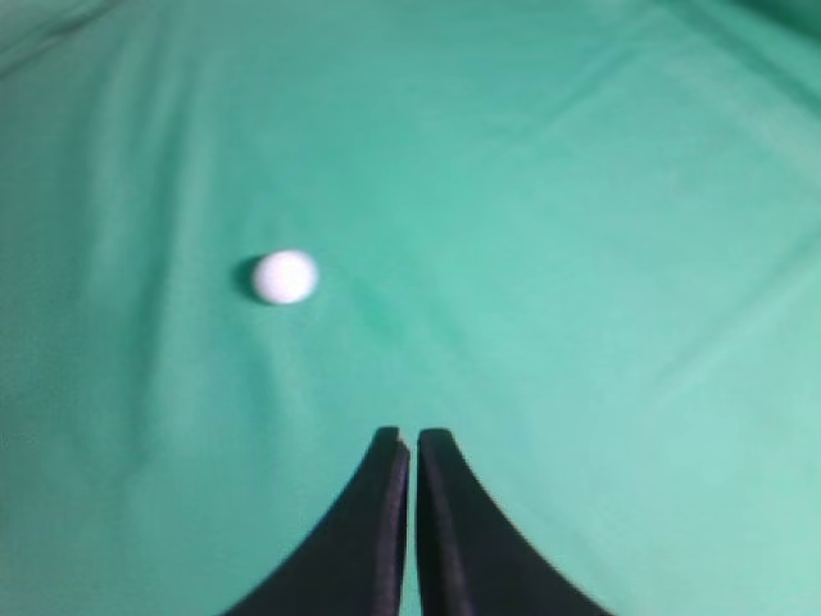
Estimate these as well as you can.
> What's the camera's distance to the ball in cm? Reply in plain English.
Maybe 46.9 centimetres.
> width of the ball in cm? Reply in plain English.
5.0 centimetres
